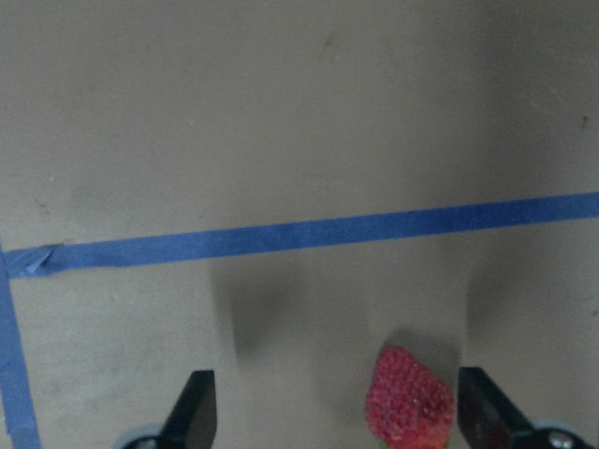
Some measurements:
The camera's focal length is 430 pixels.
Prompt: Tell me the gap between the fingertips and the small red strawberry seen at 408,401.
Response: Approx. 2.7 cm

